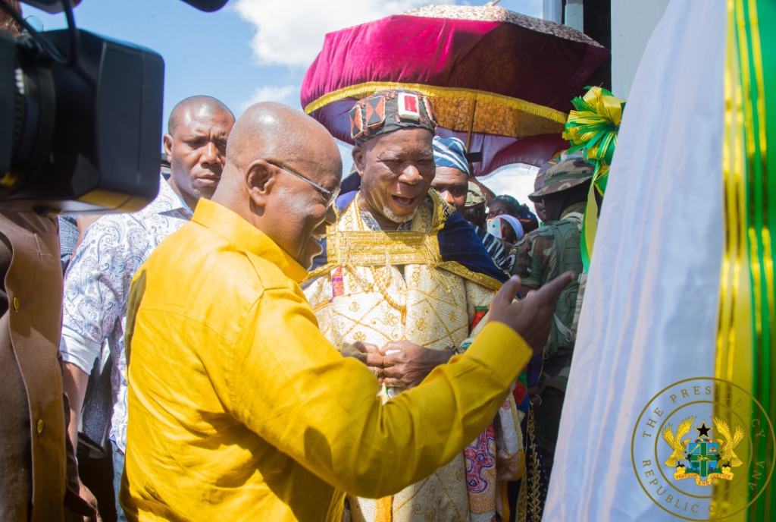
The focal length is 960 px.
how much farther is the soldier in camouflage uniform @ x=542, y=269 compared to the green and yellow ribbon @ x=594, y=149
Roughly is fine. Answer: 87 centimeters
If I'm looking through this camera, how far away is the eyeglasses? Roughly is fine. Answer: 186 centimeters
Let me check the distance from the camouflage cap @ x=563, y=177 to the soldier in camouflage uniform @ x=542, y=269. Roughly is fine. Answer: 36 centimeters
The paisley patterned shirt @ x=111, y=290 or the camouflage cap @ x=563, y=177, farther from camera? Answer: the camouflage cap
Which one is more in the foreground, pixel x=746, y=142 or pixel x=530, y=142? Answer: pixel x=746, y=142
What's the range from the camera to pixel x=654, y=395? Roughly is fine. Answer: 153 centimeters
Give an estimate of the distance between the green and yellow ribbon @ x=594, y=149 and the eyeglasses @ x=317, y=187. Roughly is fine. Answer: 73 centimeters
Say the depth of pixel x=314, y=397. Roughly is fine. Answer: 164 centimeters
